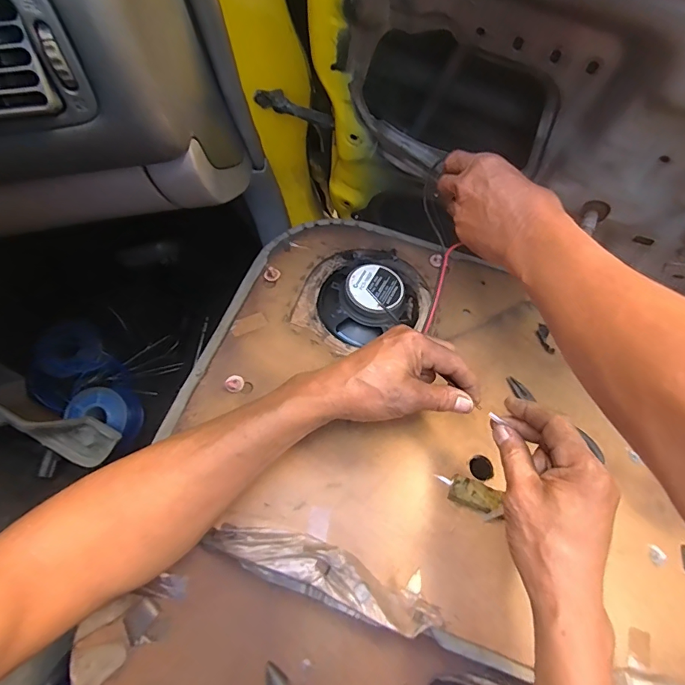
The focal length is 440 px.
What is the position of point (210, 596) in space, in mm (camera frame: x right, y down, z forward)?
(-108, 209, 384)

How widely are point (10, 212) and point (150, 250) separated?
456 mm

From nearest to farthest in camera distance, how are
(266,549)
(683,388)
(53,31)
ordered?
(683,388) < (53,31) < (266,549)

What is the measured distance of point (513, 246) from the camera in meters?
0.317

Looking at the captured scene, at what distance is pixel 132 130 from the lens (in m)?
0.254

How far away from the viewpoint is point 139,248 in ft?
2.541

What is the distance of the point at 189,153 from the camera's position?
311 mm

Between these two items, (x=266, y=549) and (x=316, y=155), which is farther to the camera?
(x=316, y=155)

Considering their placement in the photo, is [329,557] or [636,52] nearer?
[636,52]

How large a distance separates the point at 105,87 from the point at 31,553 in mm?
280

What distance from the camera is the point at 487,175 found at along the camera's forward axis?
1.139 feet

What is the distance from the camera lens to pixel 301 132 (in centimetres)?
58.0

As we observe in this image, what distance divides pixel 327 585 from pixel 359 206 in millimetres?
454

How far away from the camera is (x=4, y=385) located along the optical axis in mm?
695

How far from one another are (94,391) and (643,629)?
2.427ft

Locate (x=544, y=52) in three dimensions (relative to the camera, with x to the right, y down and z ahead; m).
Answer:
(0.156, -0.224, 0.323)

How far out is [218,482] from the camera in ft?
1.123

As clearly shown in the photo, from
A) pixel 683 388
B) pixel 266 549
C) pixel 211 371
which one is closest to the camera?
pixel 683 388

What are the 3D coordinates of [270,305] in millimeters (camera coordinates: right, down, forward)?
(-80, -43, 498)

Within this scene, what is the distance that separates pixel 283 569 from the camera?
14.73 inches

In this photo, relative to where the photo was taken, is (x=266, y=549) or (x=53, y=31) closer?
(x=53, y=31)

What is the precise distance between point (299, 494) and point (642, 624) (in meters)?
0.315

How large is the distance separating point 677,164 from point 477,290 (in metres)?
0.235
